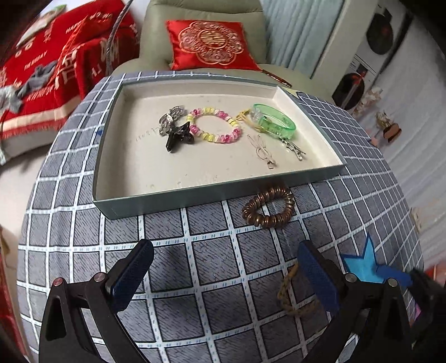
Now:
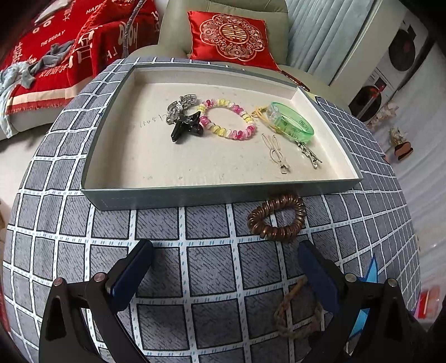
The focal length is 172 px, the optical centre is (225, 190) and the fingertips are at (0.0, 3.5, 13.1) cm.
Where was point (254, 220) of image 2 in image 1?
[248, 211]
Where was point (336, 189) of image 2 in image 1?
[322, 176]
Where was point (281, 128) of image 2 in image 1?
[265, 127]
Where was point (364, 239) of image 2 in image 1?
[356, 220]
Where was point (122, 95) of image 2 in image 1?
[116, 113]
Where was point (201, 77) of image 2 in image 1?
[186, 88]
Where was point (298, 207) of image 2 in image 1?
[287, 196]
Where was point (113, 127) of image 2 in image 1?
[112, 143]
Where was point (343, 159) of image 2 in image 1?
[326, 148]
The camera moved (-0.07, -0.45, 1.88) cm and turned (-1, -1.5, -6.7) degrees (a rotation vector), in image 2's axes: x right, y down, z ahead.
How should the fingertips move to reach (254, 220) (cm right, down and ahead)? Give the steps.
Match in image 1: (248, 211)
Lens distortion: small
Without the rotation = (248, 211) rotated by (1, 1.5, 6.7) degrees = (250, 211)
Disparity in y = 211 − 220 = -9 px, too small to triangulate
Depth ≈ 13.0 cm
Right of the camera = (x − centre x) × depth / focal length = (254 − 225) × 13.0 / 172 = 2.2 cm
Down from the camera = (y − centre y) × depth / focal length = (220 − 190) × 13.0 / 172 = 2.3 cm
Offset = (right, down, depth) − fingertips = (2.2, 2.3, 13.0) − (0.0, 3.5, 13.1) = (2.2, -1.2, -0.1) cm
Would closing now pinch that exact spot? maybe
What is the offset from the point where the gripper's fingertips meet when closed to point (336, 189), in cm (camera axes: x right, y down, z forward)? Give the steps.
Match in image 1: (322, 176)
Lens distortion: too large to triangulate
Depth ≈ 17.3 cm
Right of the camera ≈ 13.1 cm
Down from the camera ≈ -0.2 cm
Offset = (right, down, depth) − fingertips = (13.1, -0.2, 17.3) − (0.0, 3.5, 13.1) = (13.1, -3.7, 4.2) cm
Would closing now pinch that exact spot? no
